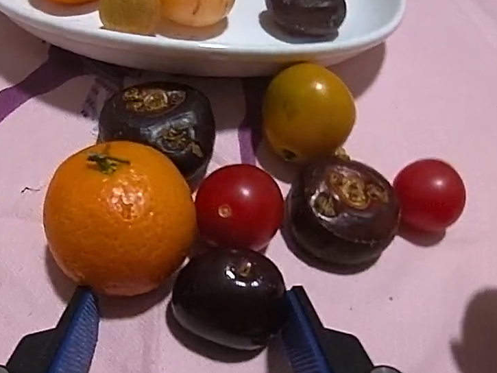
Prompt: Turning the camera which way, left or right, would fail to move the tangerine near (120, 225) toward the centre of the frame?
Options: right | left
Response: right

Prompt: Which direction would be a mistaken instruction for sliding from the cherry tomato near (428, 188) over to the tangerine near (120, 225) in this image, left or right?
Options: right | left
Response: right

